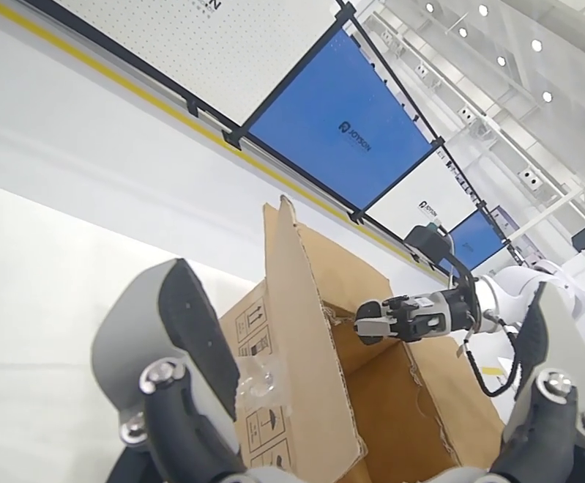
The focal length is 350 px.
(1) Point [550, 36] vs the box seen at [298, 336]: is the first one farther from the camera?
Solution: Yep.
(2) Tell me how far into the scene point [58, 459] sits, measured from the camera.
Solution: Roughly 0.32 m.
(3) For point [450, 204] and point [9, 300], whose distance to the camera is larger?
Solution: Point [450, 204].
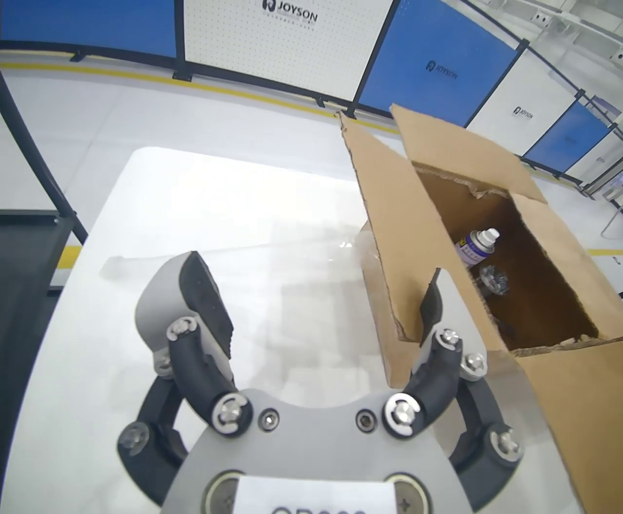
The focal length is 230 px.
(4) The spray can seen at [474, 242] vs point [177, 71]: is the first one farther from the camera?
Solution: Nope.
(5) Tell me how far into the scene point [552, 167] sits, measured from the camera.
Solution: Roughly 3.36 m.
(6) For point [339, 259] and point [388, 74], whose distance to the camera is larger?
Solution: Point [388, 74].
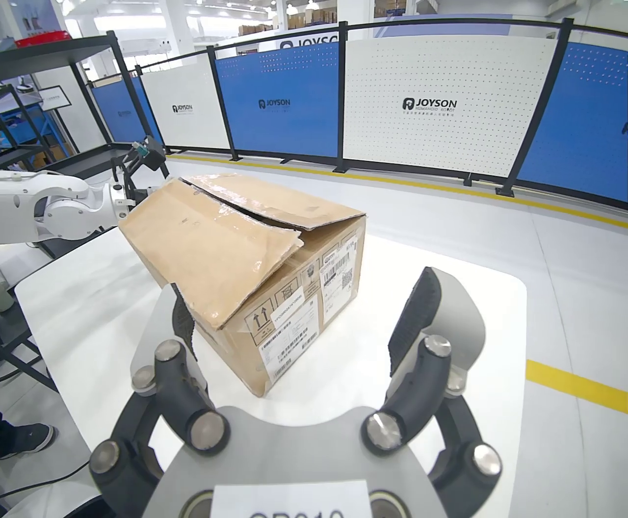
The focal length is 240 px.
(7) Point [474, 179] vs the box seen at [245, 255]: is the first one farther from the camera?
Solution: Yep.
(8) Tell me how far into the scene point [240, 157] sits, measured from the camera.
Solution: Roughly 3.01 m.
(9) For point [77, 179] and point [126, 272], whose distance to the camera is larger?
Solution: Point [126, 272].
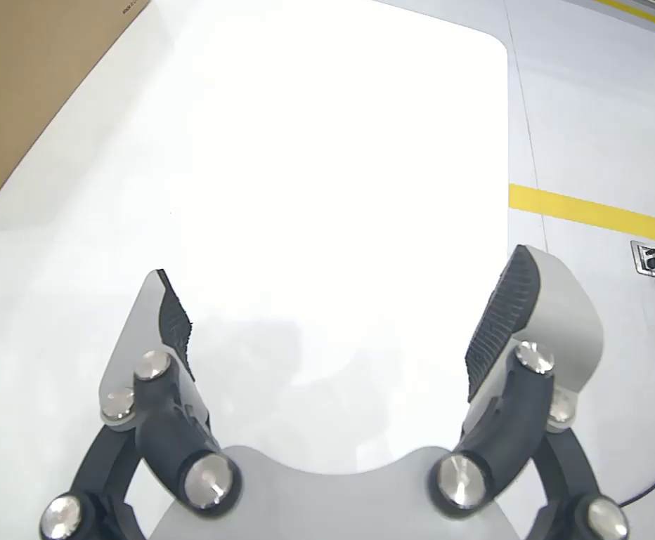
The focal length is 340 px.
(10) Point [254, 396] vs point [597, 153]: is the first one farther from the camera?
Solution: Nope.
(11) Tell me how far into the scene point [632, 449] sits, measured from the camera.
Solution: Roughly 0.76 m.
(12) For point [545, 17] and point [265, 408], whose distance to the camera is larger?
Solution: Point [545, 17].
